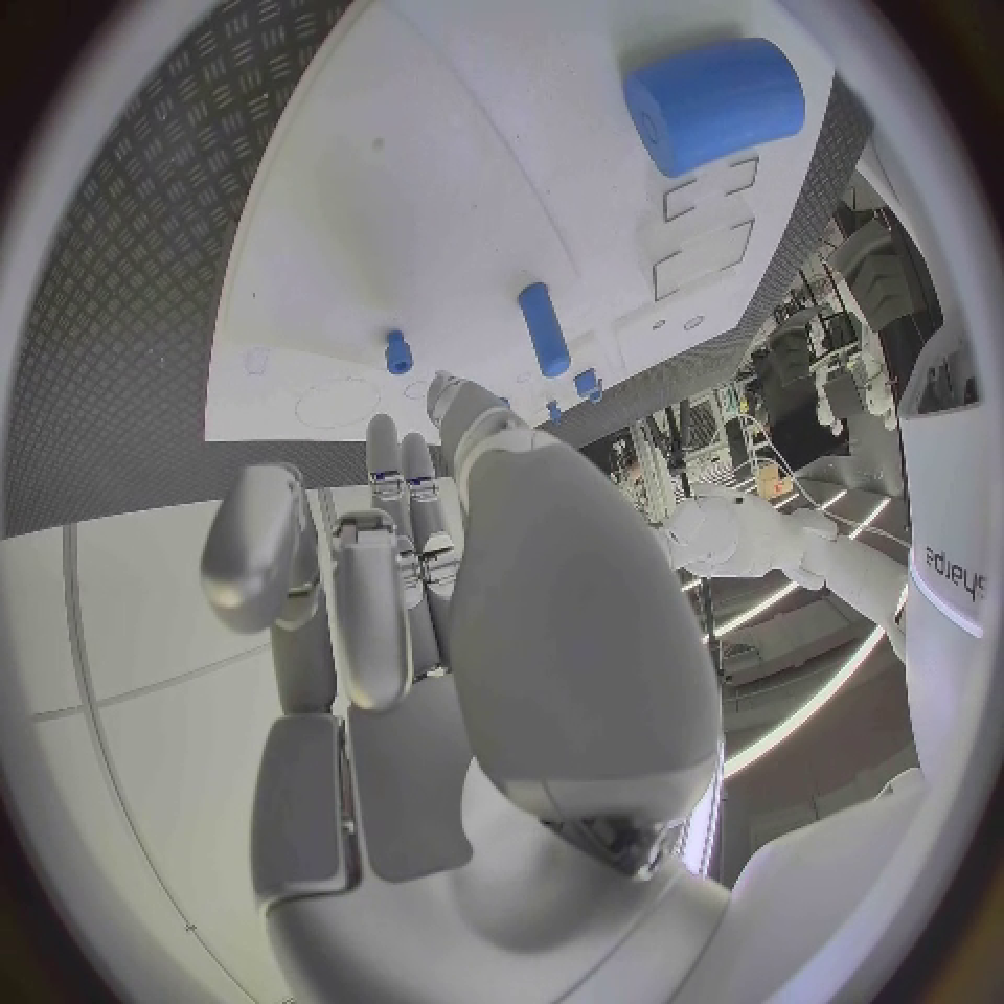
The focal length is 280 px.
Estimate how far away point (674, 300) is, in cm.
17.2
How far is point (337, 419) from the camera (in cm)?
20.1
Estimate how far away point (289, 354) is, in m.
0.122
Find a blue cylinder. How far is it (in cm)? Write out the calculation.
Position in the image: (534, 302)
Opposite edges: (530, 285), (559, 374)
Apparent span = sqrt((559 - 530)^2 + (374 - 285)^2) = 94 px
Real span ≈ 4.1 cm
Depth = focal length * real span / apparent span = 280 * 4.1 / 94 = 12.2 cm
